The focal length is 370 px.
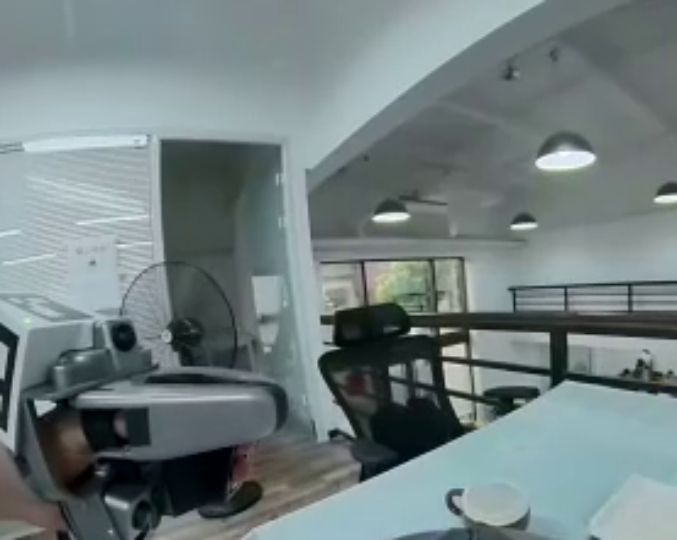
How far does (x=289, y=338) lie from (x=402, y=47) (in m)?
2.240

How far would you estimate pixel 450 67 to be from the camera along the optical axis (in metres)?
1.638

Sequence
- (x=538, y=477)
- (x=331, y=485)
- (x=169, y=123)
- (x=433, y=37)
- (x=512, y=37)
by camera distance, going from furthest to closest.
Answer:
(x=169, y=123), (x=331, y=485), (x=433, y=37), (x=512, y=37), (x=538, y=477)

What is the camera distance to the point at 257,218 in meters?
3.559

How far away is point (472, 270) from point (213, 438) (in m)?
7.765

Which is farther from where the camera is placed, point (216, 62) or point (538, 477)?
point (216, 62)

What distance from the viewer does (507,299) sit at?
7548 millimetres

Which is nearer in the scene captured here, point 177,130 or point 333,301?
point 177,130

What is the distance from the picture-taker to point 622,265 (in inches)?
215.62

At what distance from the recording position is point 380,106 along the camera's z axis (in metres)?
2.129

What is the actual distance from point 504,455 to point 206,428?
27.27 inches

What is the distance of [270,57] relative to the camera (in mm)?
2985

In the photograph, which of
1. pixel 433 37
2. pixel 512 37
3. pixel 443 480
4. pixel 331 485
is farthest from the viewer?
pixel 331 485

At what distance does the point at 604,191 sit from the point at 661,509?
22.642 feet

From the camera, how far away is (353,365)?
4.890 ft

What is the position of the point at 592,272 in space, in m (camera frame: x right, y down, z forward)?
(4.815, -0.118, 6.009)

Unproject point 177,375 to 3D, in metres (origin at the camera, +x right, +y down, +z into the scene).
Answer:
(-0.100, 0.060, 0.226)

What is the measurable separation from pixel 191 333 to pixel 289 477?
114.7 centimetres

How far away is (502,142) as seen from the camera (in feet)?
17.817

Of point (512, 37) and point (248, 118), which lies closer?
point (512, 37)

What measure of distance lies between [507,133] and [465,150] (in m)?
0.825

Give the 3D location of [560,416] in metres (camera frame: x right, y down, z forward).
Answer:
(0.551, 0.370, 0.766)

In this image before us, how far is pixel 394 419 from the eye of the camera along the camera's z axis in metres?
1.377
